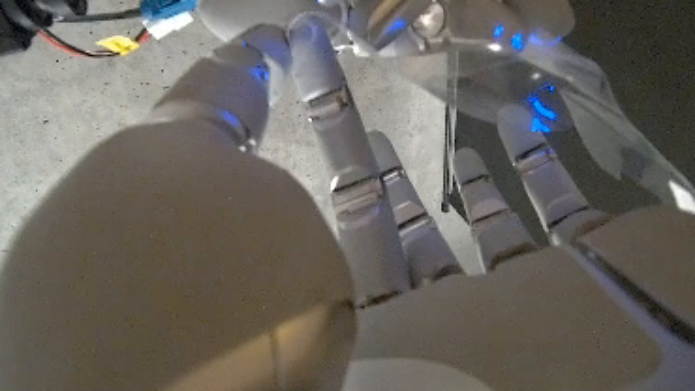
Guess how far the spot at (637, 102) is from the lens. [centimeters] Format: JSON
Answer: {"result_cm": 50.4}
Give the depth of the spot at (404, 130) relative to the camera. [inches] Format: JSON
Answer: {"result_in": 42.0}
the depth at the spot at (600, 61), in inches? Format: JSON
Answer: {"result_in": 21.3}
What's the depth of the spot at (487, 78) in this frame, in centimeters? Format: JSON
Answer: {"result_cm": 12.8}
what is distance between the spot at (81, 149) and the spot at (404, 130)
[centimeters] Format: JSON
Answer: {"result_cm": 68.7}
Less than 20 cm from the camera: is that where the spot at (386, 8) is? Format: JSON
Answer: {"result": true}
